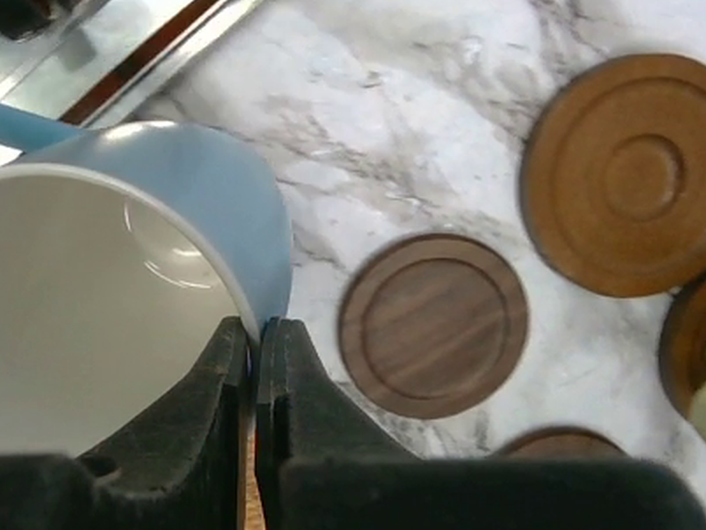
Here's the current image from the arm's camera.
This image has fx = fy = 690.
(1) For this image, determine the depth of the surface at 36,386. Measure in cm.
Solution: Around 17.0 cm.
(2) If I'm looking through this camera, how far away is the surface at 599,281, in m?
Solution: Around 0.329 m.
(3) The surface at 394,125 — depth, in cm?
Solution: Around 30.3 cm.
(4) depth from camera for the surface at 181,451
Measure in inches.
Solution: Around 3.0 in.
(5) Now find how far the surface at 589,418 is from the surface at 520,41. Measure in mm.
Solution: Around 187 mm.
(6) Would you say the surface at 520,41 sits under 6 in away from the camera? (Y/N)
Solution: N.
